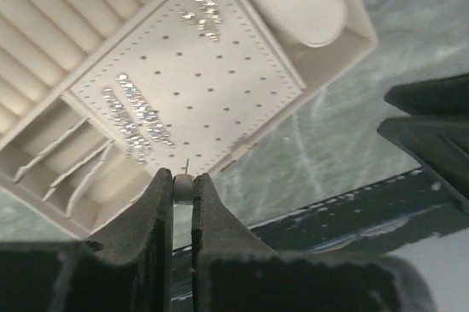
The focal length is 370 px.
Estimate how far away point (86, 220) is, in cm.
24.3
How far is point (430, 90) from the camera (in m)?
0.255
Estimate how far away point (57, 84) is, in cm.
20.2
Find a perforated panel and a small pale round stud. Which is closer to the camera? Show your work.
Perforated panel: pixel (218, 87), depth ≈ 22.0 cm
Small pale round stud: pixel (183, 185), depth ≈ 12.1 cm
Depths: 12.1 < 22.0
Closer: small pale round stud
